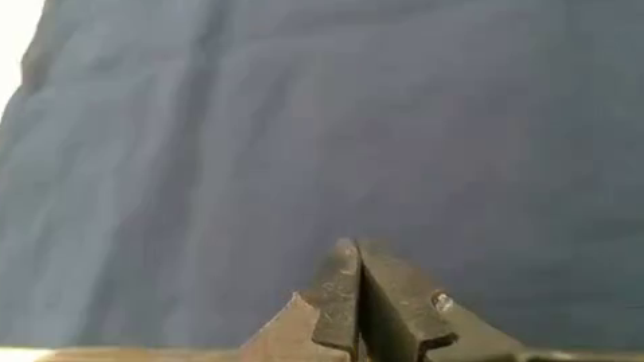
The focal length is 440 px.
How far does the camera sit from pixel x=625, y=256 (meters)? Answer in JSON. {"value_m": 0.105}
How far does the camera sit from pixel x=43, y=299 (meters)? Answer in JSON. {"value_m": 0.159}
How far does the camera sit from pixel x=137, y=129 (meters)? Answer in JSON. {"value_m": 0.173}
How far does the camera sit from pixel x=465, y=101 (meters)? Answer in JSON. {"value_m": 0.130}
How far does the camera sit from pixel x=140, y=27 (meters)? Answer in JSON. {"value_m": 0.195}
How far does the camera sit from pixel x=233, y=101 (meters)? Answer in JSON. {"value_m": 0.162}
